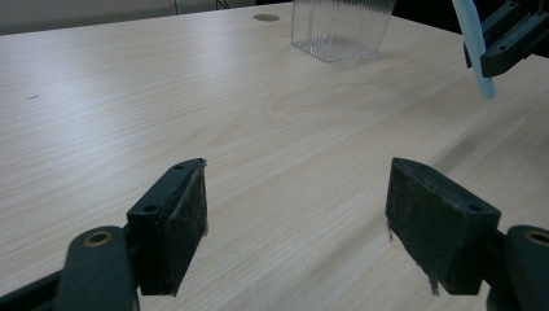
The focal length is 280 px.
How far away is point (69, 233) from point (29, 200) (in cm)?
4.0

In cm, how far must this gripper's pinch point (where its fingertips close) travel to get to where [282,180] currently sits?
7.6

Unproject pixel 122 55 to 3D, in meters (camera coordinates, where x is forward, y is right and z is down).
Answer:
(0.331, -0.180, -0.119)

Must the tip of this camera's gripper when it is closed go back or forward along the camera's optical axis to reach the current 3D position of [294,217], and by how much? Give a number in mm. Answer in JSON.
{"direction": "forward", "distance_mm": 53}

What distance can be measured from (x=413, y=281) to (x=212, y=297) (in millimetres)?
99

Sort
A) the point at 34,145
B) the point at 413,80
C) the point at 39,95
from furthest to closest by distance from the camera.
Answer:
the point at 413,80 → the point at 39,95 → the point at 34,145

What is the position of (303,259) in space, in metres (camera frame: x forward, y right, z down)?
(0.146, 0.015, 0.054)

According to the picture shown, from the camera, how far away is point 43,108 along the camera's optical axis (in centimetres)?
23.5

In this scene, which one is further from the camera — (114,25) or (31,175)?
(114,25)

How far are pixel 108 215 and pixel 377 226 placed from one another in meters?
0.155

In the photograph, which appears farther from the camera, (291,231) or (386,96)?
(386,96)

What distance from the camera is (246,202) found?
0.173m

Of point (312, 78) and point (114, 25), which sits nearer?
point (312, 78)

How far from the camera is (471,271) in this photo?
2.68 inches

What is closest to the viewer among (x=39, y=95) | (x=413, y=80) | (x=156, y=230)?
(x=156, y=230)

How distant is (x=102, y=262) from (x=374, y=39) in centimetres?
38.9

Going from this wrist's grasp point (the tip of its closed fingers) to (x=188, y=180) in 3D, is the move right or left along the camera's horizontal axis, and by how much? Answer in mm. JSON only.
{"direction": "left", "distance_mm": 35}

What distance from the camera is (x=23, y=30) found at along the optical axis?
1145 mm

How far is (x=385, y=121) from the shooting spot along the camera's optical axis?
0.838 feet

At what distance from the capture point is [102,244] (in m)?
0.061

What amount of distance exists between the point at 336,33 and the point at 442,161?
0.192 metres

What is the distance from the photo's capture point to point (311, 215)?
168 mm

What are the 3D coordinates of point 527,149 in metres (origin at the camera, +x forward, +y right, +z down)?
(0.237, 0.215, -0.005)

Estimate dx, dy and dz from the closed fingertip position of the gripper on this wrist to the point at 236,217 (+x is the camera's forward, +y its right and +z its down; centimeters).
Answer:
(5.0, -3.2, 2.8)

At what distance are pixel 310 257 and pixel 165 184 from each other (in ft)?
0.315

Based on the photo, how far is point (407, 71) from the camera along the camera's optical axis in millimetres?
349

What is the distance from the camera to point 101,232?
65 millimetres
